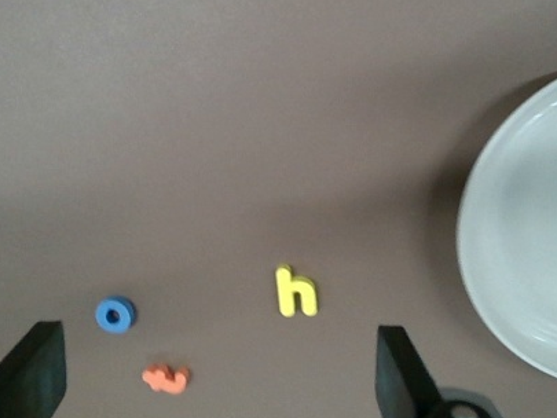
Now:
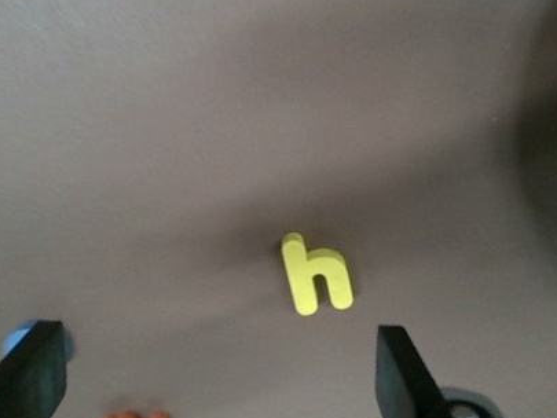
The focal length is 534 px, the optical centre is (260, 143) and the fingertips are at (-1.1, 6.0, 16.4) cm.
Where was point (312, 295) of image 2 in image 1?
[291, 304]
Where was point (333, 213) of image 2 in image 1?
[310, 252]
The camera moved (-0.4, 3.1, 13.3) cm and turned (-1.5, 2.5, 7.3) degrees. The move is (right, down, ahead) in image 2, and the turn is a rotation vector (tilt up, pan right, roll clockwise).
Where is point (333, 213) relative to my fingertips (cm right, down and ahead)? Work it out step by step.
Match in image 1: (310, 252)
Lens distortion: small
With the camera's turn undone = (310, 252) rotated by (1.5, -2.5, -7.3) degrees = (299, 231)
Shift in x = 299 - 333 = -34 px
Pixels from centre = 299 - 260 = 39 px
Depth = (focal length × move right - pixels from centre × move ahead) / shift = (534 × (-0.4) - 39 × 13.3) / (-34) = (-213.6 - 518.7) / (-34) = -732.3 / (-34) = 21.5 cm
Right of the camera = (x - centre x) × depth / focal length = (333 - 260) × 21.5 / 534 = 2.9 cm
Down from the camera = (y - centre y) × depth / focal length = (213 - 143) × 21.5 / 534 = 2.8 cm
From the fingertips = (right, down, depth) - fingertips = (2.9, 2.8, 21.5) - (-1.1, 6.0, 16.4) = (4.0, -3.2, 5.1) cm
Between the fingers? no
